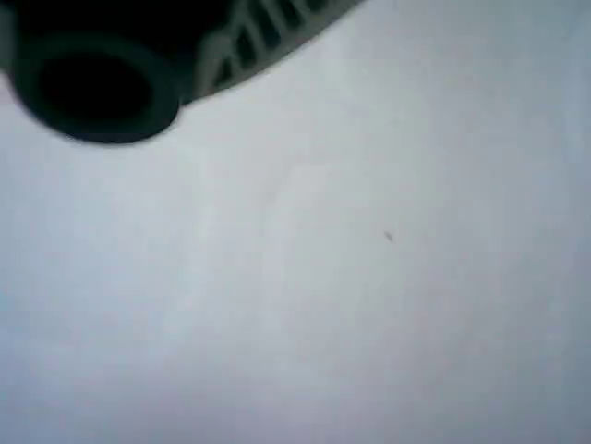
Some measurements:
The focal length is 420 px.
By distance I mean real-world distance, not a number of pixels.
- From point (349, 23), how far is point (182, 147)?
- 9.9 cm
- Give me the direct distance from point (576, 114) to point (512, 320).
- 11.2 cm
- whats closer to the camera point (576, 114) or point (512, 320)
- point (576, 114)
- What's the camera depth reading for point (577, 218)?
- 21.3 cm
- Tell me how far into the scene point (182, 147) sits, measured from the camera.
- 20.8 cm
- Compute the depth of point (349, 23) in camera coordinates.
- 18.7 cm
